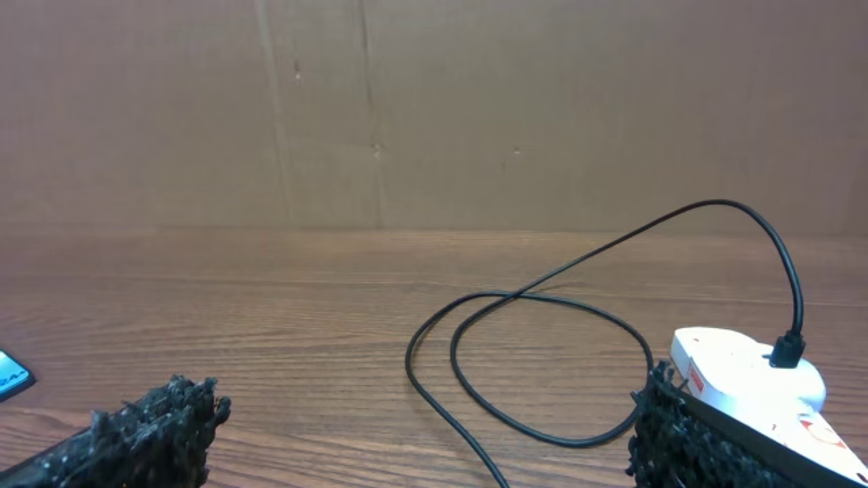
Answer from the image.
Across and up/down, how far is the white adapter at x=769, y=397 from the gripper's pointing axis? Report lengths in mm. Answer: 201 mm right and 120 mm down.
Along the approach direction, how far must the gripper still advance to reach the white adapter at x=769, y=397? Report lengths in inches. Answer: Roughly 5.0 in.
